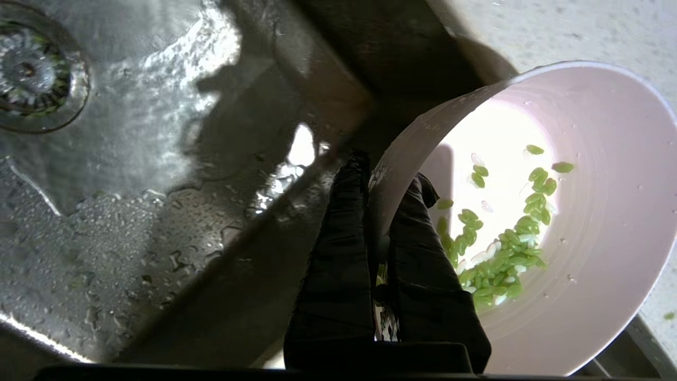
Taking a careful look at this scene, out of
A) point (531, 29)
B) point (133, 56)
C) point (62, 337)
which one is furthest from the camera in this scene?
point (62, 337)

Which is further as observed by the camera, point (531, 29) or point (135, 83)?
point (135, 83)

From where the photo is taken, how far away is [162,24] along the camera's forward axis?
0.325m

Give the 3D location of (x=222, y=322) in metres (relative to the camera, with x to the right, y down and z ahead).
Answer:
(-0.139, 0.150, 0.409)

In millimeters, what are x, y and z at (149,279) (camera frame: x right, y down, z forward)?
(-227, 99, 410)

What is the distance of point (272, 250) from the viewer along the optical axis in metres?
0.414

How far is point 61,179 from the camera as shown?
35.2cm

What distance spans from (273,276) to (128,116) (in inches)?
9.15

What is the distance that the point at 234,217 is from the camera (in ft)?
1.324

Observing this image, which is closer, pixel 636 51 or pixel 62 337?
pixel 636 51

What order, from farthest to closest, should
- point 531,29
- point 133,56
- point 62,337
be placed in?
point 62,337, point 133,56, point 531,29

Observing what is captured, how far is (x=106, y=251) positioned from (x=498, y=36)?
43.2cm

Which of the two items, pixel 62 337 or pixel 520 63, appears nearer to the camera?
pixel 520 63

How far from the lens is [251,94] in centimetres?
36.1

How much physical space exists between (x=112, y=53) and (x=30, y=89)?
8.3 cm

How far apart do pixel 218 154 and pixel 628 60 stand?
1.164 feet

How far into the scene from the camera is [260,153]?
1.264 ft

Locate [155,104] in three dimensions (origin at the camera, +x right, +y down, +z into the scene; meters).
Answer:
(-0.188, -0.094, 0.348)

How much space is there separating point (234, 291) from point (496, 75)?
0.360m

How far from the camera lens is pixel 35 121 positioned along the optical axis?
331 millimetres

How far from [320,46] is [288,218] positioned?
7.68 inches

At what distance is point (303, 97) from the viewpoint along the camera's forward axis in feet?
1.223

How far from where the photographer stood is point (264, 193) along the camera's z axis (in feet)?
1.318
